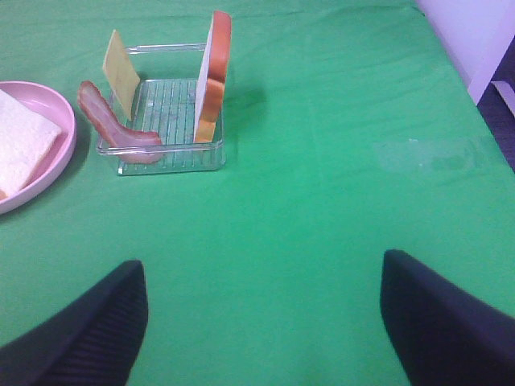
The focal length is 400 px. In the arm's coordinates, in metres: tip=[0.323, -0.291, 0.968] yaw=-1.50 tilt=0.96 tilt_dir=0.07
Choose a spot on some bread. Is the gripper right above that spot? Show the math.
Bread: pixel (27, 134)
Spot straight below the gripper: below the image
Error right in the image ≈ -0.255 m
Error up in the image ≈ 0.263 m
Image right, in the arm's axes = (cos(yaw), sin(yaw)) = (cos(-1.50), sin(-1.50)) = (0.071, -0.997)
Image up, in the arm's axes = (-sin(yaw), cos(yaw)) = (0.997, 0.071)
Move = error right × image right + error up × image up = -0.255 × (0.071, -0.997) + 0.263 × (0.997, 0.071) = (0.244, 0.273) m
Target = tip + move = (0.323, -0.291) + (0.244, 0.273) = (0.567, -0.018) m
Distance to move = √(0.244² + 0.273²) = 0.366 m
Lined up (within 0.02 m)? 0.366 ≥ 0.02, so no
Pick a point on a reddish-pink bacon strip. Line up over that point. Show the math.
Reddish-pink bacon strip: pixel (93, 104)
Spot straight below the gripper: below the image
Error right in the image ≈ -0.165 m
Error up in the image ≈ 0.260 m
Image right, in the arm's axes = (cos(yaw), sin(yaw)) = (cos(-1.50), sin(-1.50)) = (0.071, -0.997)
Image up, in the arm's axes = (-sin(yaw), cos(yaw)) = (0.997, 0.071)
Move = error right × image right + error up × image up = -0.165 × (0.071, -0.997) + 0.260 × (0.997, 0.071) = (0.248, 0.183) m
Target = tip + move = (0.323, -0.291) + (0.248, 0.183) = (0.571, -0.108) m
Distance to move = √(0.248² + 0.183²) = 0.308 m
Lined up already (within 0.02 m)? 0.308 ≥ 0.02, so no
